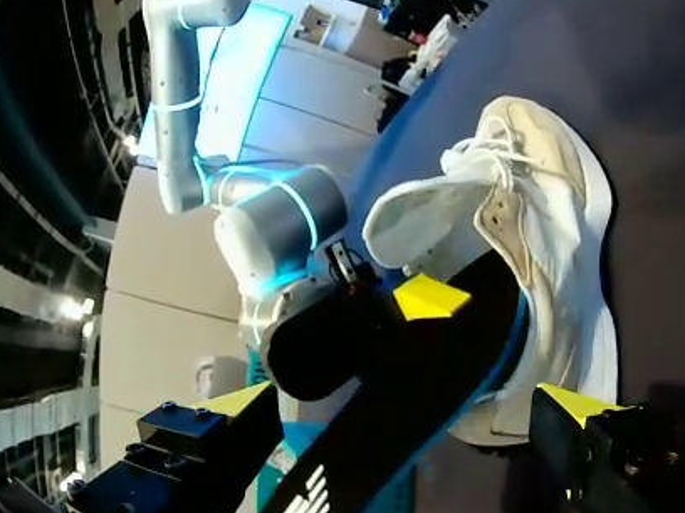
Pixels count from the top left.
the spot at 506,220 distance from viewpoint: 0.18 meters.
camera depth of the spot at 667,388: 0.13 meters.
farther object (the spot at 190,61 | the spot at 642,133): The spot at 190,61.
